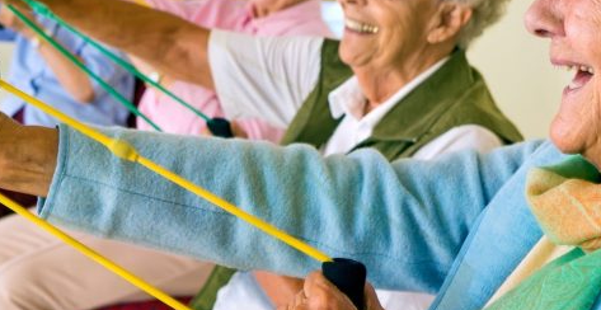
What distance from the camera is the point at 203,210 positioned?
4.74 feet

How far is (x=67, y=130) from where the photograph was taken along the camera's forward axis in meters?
1.38

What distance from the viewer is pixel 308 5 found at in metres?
2.90

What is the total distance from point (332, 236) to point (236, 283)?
438 millimetres

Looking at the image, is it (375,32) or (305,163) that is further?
(375,32)

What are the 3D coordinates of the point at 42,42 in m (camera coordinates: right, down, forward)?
(-0.64, -0.28, 3.07)

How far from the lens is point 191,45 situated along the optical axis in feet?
8.10

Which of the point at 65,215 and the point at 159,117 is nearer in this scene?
the point at 65,215

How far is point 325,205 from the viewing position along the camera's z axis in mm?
1480

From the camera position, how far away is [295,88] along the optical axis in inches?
95.9

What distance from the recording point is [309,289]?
1190 mm

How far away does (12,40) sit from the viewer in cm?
386

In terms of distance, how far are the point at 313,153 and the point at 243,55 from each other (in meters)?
0.95

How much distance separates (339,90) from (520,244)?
2.73 ft

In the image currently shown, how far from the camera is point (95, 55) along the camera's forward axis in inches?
124

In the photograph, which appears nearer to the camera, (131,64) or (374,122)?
(374,122)

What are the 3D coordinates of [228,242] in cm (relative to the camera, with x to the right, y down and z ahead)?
(-9, 10, 146)

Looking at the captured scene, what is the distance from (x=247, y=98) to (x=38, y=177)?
1.12 meters

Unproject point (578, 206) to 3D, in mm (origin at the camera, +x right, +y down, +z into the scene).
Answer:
(256, 47, 1147)

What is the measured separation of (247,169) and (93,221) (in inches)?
7.5

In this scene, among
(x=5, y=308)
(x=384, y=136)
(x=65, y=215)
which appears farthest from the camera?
(x=5, y=308)

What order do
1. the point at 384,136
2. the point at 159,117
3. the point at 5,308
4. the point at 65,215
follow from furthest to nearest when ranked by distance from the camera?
the point at 159,117 → the point at 5,308 → the point at 384,136 → the point at 65,215

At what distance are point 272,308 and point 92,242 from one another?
0.75 metres
